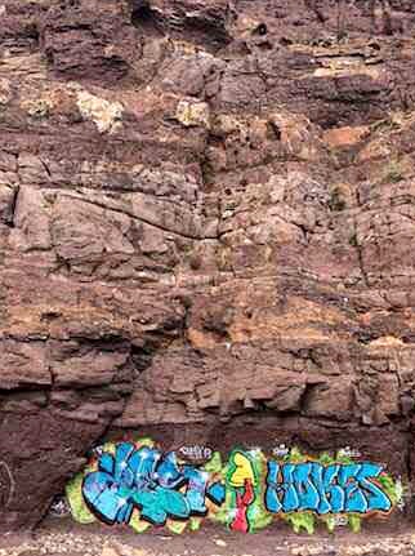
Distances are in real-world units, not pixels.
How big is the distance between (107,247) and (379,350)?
30.1 feet

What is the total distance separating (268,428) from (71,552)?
21.0ft

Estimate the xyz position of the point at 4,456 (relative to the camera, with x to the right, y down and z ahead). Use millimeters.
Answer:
(-5403, 4734, 17089)

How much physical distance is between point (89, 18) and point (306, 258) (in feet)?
48.3

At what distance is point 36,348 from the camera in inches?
714

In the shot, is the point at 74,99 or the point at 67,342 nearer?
the point at 67,342

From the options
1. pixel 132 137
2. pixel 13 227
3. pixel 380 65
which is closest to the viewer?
pixel 13 227

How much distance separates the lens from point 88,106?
25563 millimetres

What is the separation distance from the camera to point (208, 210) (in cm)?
2427

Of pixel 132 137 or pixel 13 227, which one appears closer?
pixel 13 227

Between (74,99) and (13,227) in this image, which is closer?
(13,227)

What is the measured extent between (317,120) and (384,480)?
15522 millimetres

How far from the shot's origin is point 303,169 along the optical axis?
986 inches

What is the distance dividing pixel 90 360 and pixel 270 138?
12531 millimetres

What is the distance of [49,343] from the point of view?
18.3 metres

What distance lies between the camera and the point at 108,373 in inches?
728

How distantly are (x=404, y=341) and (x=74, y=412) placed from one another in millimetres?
10166

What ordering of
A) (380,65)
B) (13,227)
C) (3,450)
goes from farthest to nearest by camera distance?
(380,65), (13,227), (3,450)

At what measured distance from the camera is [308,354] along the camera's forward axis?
63.5 ft

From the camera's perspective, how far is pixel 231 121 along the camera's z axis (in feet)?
87.8

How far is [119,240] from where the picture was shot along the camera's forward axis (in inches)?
860

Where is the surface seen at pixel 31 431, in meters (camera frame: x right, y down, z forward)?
(-4.78, 4.16, 17.48)

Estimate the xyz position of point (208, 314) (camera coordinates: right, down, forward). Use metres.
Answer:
(0.02, 1.14, 20.63)
